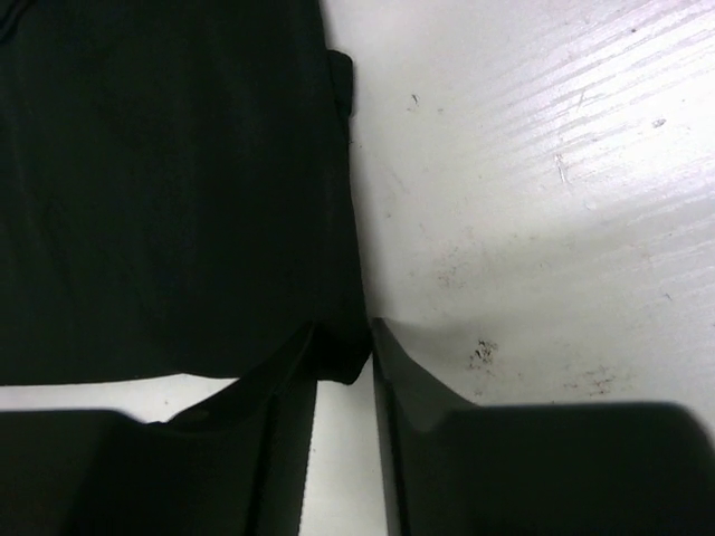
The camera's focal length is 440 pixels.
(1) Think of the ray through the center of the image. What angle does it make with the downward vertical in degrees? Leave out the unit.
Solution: 32
